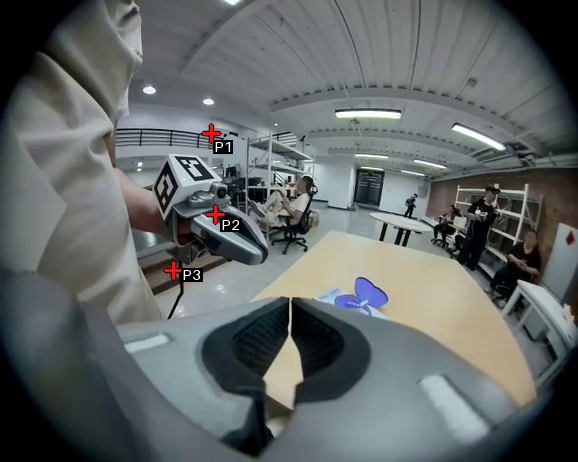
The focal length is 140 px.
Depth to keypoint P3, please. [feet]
roughly 4.6 ft
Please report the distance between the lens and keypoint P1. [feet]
roughly 21.7 ft
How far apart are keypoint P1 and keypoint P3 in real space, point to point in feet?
roughly 29.2 ft
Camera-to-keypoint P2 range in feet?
roughly 0.6 ft
